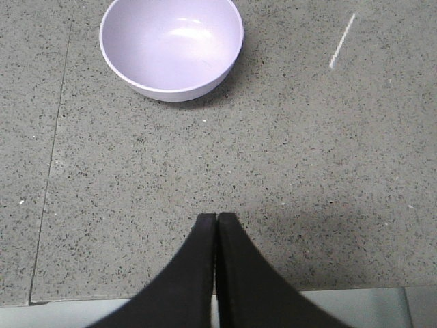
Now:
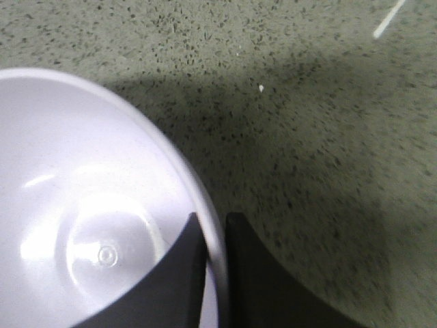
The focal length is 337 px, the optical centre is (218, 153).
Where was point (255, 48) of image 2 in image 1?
out of view
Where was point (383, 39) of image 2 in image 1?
out of view
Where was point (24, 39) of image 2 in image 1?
out of view
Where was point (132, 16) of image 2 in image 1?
out of view
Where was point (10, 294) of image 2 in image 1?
[138, 70]
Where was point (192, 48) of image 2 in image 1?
out of view
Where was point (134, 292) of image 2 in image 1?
on the gripper
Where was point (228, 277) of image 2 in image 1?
on the gripper
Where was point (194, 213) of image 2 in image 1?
moved
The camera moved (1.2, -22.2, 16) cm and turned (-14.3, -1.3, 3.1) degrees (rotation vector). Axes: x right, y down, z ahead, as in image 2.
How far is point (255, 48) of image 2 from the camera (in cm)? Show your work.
In image 1: out of view, so can't triangulate
Depth ≈ 18.5 cm
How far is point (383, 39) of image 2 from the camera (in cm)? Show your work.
In image 1: out of view, so can't triangulate
Depth ≈ 18.5 cm
